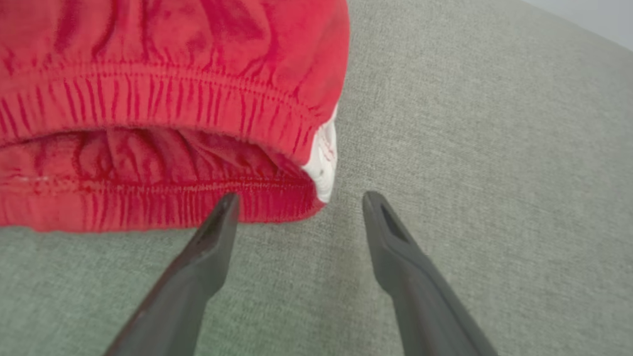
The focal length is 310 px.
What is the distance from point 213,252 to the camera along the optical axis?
79mm

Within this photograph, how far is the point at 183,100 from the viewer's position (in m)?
0.077

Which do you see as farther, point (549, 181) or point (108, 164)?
point (549, 181)

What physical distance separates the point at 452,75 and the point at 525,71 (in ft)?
0.204

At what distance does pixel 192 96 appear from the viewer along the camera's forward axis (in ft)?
0.253

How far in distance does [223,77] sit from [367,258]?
0.264ft

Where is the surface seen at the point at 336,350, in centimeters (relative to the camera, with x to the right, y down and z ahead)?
(0.7, 5.7, 9.9)

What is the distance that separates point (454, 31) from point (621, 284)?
17.5 centimetres

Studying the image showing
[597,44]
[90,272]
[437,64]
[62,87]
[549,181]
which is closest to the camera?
[62,87]

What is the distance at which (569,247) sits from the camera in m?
0.138

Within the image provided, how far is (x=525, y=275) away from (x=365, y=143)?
8.6 cm

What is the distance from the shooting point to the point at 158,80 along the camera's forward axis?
75 mm

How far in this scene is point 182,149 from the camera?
10.4 centimetres

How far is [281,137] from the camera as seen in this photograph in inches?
3.38

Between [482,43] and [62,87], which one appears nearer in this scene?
[62,87]

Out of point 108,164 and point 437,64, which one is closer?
point 108,164

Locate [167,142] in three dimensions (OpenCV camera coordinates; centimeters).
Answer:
(-5.2, -1.2, 10.3)

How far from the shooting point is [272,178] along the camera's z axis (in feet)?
0.375

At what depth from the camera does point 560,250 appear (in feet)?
0.447

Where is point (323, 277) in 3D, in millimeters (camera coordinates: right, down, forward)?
(3, 36, 109)

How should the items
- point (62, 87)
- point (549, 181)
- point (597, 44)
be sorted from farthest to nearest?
point (597, 44) → point (549, 181) → point (62, 87)

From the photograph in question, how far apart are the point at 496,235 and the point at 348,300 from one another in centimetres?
7.3

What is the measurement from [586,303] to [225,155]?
0.521 feet
